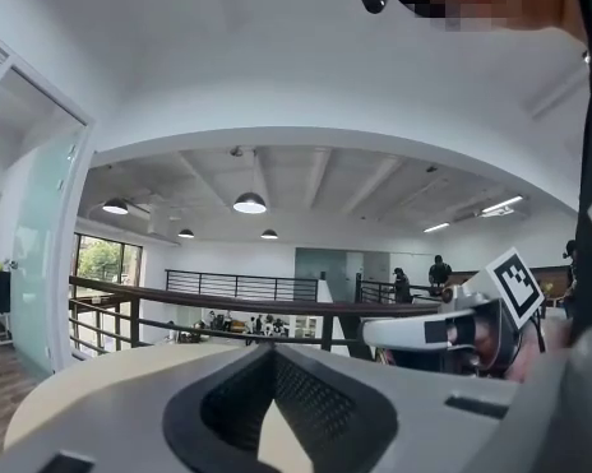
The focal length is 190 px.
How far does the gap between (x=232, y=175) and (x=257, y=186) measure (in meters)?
0.782

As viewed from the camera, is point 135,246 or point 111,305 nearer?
point 111,305

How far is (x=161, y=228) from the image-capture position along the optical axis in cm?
390.9

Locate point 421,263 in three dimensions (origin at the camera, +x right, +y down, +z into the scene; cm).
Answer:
(498.8, 97.8, 697.4)

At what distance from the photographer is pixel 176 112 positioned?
121.9 cm

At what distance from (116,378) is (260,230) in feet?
21.226

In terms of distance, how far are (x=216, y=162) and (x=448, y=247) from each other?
818.7 cm

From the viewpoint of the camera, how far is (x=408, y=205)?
573.7cm

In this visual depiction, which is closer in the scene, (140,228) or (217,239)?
(140,228)

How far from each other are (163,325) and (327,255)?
6.355 metres

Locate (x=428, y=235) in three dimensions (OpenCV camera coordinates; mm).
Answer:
(5377, -126, 7170)

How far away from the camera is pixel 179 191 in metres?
4.758

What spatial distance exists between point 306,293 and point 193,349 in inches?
242.40

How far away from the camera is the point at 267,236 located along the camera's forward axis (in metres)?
5.821

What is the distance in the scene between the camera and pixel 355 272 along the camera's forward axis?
276.52 inches

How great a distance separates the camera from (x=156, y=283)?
18.471 ft

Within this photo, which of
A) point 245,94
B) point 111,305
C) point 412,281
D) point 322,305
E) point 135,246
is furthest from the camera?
point 412,281

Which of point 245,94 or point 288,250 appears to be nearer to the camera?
point 245,94

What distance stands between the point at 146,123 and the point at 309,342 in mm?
2059

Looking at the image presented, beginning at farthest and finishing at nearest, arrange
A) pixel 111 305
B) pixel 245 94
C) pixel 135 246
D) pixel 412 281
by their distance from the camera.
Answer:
pixel 412 281 → pixel 135 246 → pixel 111 305 → pixel 245 94

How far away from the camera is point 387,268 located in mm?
7092

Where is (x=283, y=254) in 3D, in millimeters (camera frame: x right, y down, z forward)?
(-423, 628, 6737)

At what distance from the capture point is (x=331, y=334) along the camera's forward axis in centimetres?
105.6
